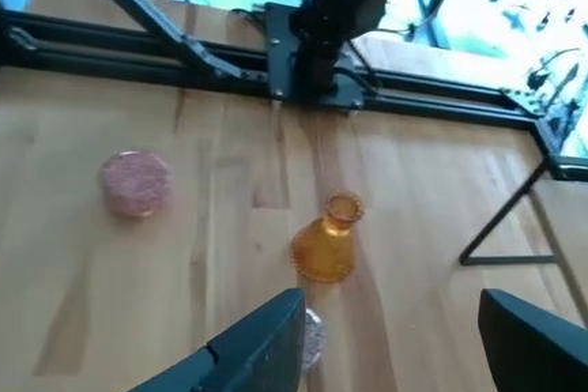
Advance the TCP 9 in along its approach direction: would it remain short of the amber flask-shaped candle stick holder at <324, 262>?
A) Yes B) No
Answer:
A
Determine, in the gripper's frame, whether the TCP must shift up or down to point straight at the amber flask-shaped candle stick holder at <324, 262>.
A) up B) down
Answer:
B
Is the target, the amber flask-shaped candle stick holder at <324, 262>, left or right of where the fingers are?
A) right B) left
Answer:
B
